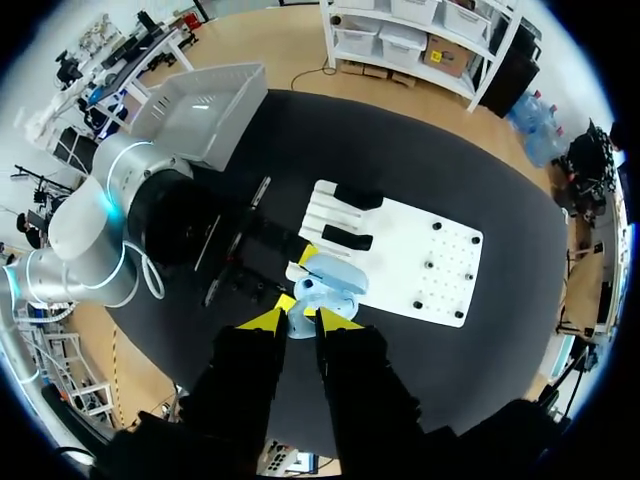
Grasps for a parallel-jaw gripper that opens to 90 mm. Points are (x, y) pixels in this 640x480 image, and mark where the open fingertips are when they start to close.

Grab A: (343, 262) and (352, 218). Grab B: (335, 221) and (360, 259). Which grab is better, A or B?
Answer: A

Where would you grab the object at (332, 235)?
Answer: [[341, 254], [350, 225]]

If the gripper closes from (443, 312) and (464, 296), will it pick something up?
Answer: No

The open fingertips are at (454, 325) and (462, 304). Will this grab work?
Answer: Yes

